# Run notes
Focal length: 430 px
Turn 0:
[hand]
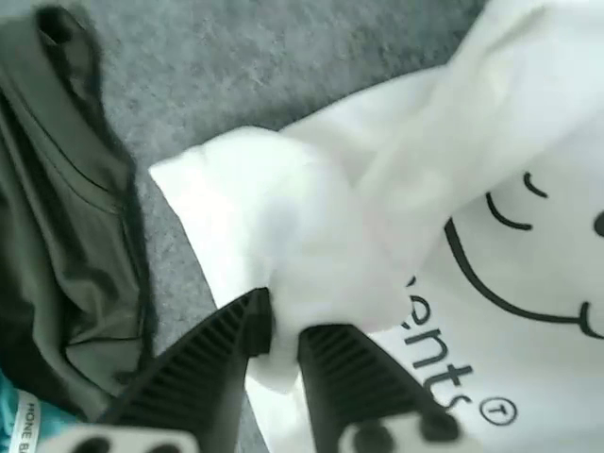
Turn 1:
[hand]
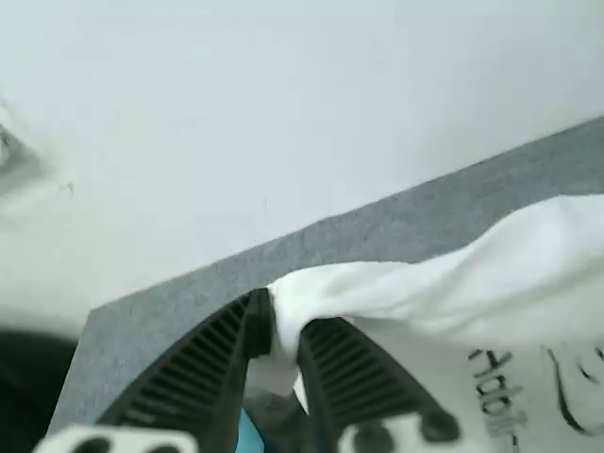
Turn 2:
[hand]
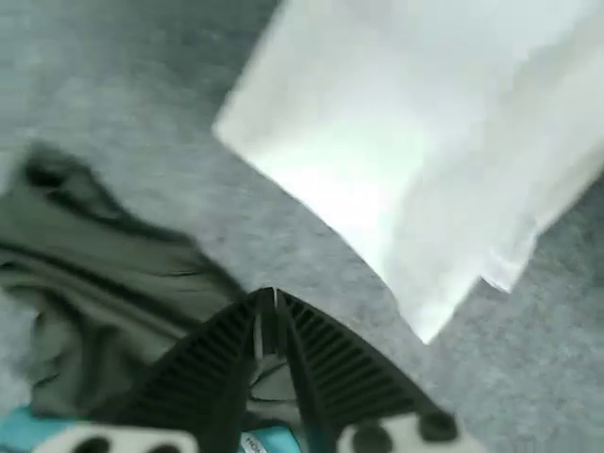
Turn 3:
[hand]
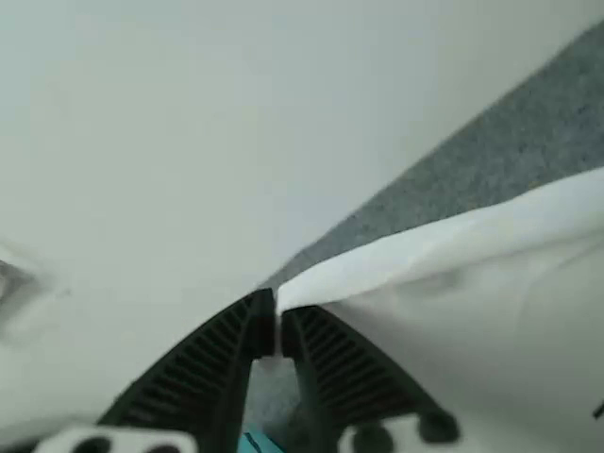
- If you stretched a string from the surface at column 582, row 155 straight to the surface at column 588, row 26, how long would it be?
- 189 millimetres
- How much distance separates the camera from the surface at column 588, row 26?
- 484 millimetres
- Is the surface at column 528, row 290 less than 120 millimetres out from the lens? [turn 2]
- no
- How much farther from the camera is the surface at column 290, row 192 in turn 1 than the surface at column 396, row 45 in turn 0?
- 346 millimetres
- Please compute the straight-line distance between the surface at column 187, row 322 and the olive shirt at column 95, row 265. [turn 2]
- 51 millimetres
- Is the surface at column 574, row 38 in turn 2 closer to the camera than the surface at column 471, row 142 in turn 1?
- yes
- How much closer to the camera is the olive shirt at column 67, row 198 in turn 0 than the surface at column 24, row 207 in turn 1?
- 330 millimetres
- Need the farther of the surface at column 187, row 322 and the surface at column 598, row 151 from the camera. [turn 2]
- the surface at column 187, row 322
